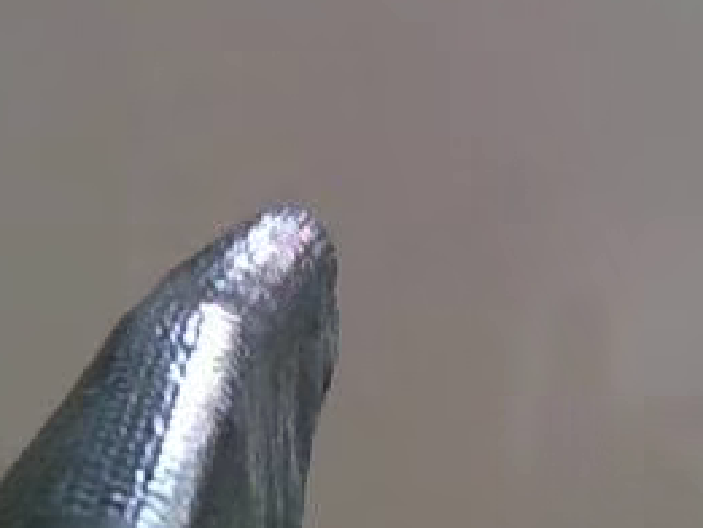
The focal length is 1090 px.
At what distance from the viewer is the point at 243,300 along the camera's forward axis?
0.080 m

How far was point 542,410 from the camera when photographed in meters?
0.285

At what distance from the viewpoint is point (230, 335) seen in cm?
7.5

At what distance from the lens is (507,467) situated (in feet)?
0.967

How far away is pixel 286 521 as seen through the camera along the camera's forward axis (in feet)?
0.275

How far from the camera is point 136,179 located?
11.52 inches

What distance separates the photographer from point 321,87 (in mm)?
267

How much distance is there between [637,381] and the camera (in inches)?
10.75

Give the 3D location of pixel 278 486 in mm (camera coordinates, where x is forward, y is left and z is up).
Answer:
(81, 5, -16)

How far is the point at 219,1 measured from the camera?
265 mm
